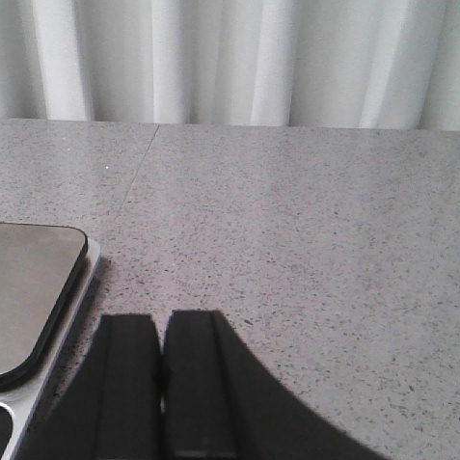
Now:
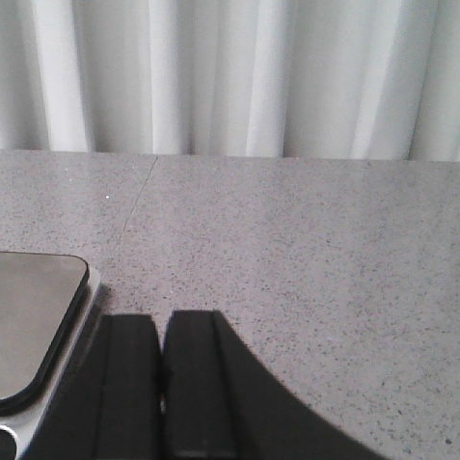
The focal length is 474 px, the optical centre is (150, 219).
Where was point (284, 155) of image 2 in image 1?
[290, 124]
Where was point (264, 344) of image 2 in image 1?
[270, 319]
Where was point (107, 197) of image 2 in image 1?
[107, 167]
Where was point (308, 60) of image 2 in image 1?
[317, 23]
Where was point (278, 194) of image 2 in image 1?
[284, 164]
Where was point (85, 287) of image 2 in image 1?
[84, 259]
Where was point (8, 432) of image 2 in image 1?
[4, 408]
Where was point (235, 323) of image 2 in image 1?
[240, 297]
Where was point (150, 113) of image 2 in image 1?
[152, 80]
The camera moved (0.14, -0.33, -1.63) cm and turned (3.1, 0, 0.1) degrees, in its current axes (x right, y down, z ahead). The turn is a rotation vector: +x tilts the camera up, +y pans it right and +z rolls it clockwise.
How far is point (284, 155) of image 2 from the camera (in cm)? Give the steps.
Match in image 1: (290, 124)
Lens distortion: small
With the camera's turn undone = (290, 124) rotated by (-3.1, 0, -0.1) degrees = (289, 150)
Shift in x = 289 − 284 = 5 px, too small to triangulate
Depth ≈ 66.2 cm
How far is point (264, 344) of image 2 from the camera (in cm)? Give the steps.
Match in image 1: (270, 319)
Lens distortion: small
With the camera's turn undone = (270, 319) rotated by (-3.1, 0, -0.1) degrees = (272, 346)
Shift in x = 272 − 264 = 8 px, too small to triangulate
Depth ≈ 34.2 cm
